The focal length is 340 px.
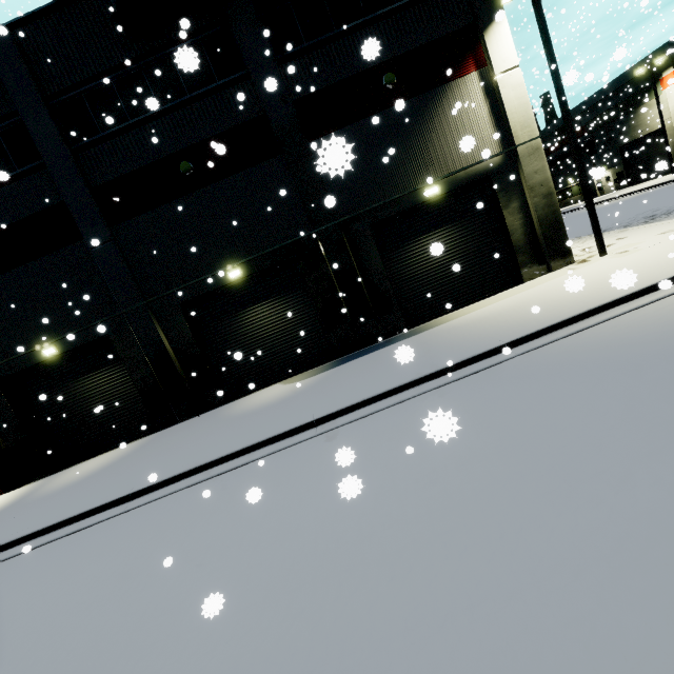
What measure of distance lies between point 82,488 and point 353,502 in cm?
994

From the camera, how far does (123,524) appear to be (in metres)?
7.50

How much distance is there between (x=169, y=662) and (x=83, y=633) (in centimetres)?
203

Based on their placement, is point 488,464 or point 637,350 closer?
point 488,464

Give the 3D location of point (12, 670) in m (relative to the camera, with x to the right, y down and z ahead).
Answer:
(-4.45, 4.57, 4.62)

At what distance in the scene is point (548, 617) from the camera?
9.09ft

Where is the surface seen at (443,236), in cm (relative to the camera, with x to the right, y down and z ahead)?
(424, -399, 1338)

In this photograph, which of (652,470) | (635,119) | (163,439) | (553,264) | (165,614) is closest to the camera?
(652,470)

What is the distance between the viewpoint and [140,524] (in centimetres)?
718

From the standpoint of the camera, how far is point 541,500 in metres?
3.85

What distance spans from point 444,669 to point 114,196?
50.8 feet

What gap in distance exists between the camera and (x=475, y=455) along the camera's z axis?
5047 mm

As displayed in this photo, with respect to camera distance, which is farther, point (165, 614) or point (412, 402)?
point (412, 402)

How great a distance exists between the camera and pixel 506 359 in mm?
7758

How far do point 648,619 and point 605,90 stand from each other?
5128 cm

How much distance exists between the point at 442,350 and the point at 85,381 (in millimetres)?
14111

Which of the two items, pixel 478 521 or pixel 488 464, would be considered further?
pixel 488 464

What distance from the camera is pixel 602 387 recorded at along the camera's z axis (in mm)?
5414

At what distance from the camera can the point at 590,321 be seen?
782 cm

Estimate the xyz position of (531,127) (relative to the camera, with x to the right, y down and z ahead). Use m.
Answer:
(7.10, -7.64, 12.32)

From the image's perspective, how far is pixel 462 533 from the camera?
12.6ft

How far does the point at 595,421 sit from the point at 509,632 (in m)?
3.19

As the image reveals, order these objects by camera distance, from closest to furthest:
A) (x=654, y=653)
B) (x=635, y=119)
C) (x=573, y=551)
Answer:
1. (x=654, y=653)
2. (x=573, y=551)
3. (x=635, y=119)
